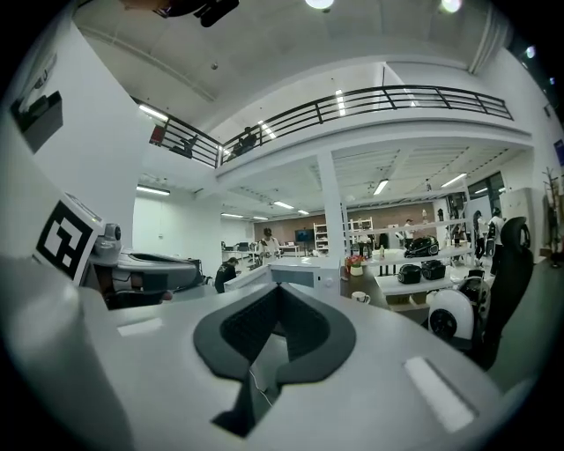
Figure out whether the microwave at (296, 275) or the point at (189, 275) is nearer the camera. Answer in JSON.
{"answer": "point at (189, 275)"}
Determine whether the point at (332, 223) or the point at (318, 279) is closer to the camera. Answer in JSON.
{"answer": "point at (318, 279)"}
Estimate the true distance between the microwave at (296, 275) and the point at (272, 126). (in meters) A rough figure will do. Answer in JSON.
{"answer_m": 2.8}
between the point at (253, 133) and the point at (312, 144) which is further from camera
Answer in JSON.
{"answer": "point at (253, 133)"}
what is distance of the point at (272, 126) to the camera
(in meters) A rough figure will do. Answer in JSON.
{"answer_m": 2.4}
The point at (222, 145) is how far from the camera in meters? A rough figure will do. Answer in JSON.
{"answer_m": 3.0}
